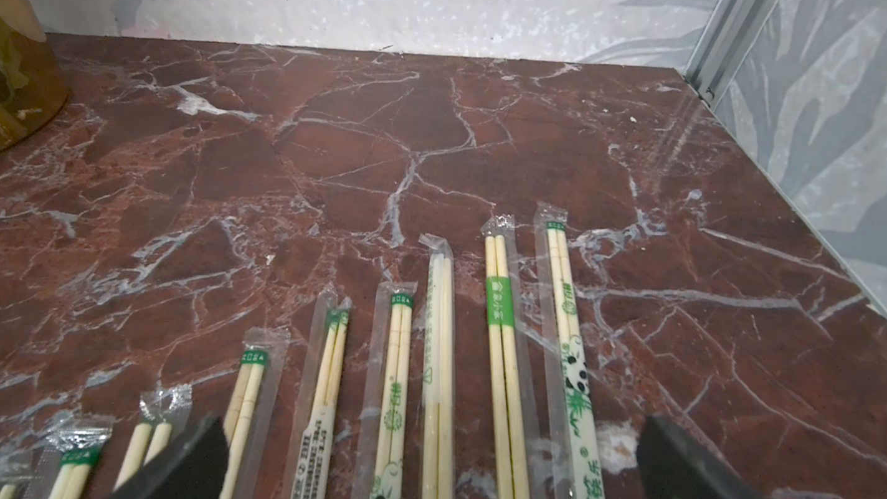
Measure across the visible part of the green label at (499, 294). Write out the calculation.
True size ≈ 2.4 cm
Opposite edges: (499, 276), (501, 324)
Apparent size = √((501 − 499)² + (324 − 276)²) = 48 px
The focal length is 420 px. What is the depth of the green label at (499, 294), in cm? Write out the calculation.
Depth = focal length × true size ÷ apparent size = 420 × 2.4 ÷ 48 = 21.0 cm
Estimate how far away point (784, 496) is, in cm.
16.9
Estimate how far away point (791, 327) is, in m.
0.22
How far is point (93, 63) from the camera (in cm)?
35.9
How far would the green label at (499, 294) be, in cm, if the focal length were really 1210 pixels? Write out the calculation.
Depth = focal length × true size ÷ apparent size = 1210 × 2.4 ÷ 48 = 60.5 cm
